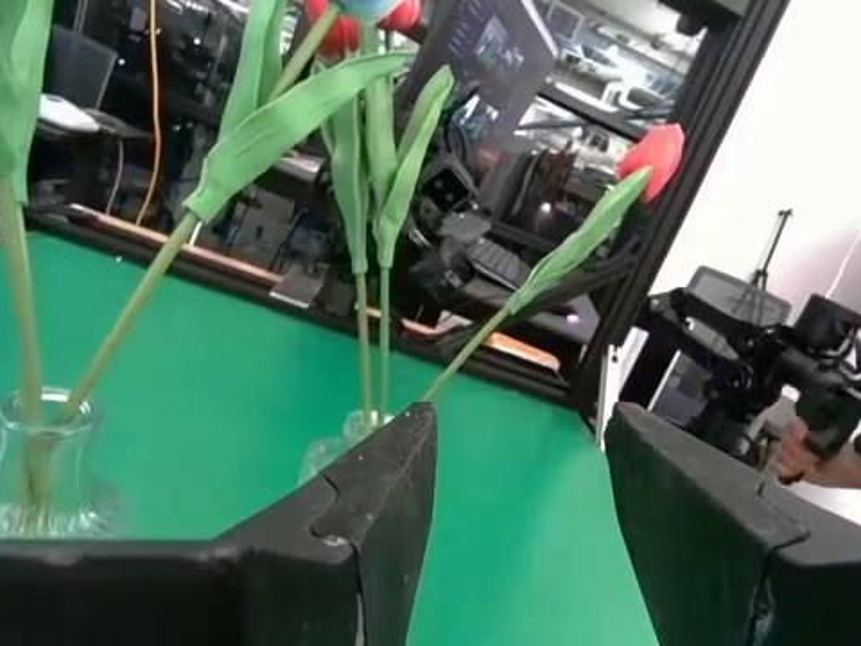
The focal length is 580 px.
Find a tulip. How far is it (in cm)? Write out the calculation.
Location: (655, 155)
Edges: (639, 142), (672, 175)
Apparent size = √((672 − 639)² + (175 − 142)²) = 47 px
Real size ≈ 2.6 cm
Distance from the camera = focal length × real size ÷ apparent size = 580 × 2.6 ÷ 47 = 32.1 cm
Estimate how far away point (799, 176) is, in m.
3.417
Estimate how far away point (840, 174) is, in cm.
327.5
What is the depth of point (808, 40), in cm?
332.5
